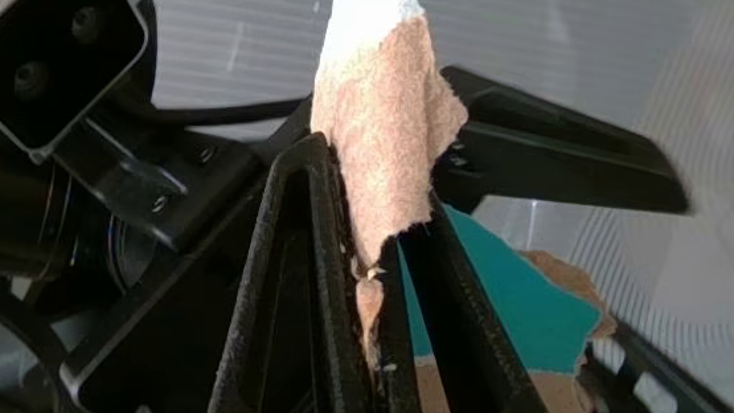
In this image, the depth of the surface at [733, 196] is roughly 108.3 centimeters.
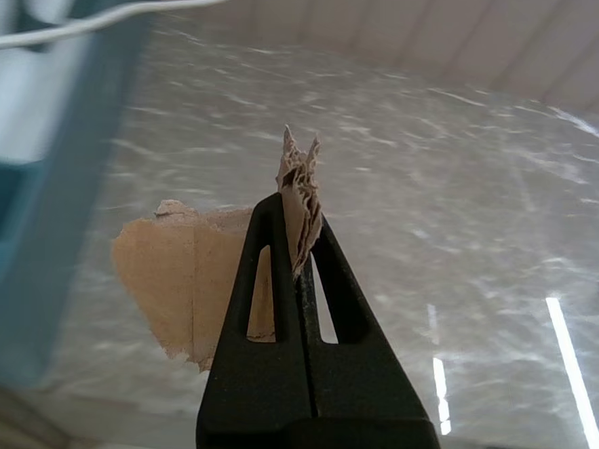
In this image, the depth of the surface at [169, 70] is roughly 55.7 centimeters.
